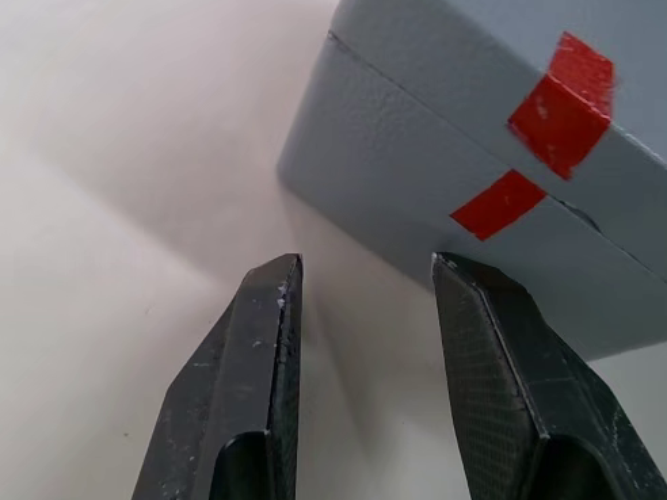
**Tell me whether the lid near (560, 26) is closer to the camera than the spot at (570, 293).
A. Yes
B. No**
A

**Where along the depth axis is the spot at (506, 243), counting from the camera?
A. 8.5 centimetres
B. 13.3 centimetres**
A

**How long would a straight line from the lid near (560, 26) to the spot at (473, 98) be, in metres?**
0.013 metres.

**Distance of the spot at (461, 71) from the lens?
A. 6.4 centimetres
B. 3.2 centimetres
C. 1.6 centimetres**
A

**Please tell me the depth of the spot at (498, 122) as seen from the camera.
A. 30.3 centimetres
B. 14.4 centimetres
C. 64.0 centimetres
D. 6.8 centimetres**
D

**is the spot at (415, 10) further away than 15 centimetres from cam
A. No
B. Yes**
A

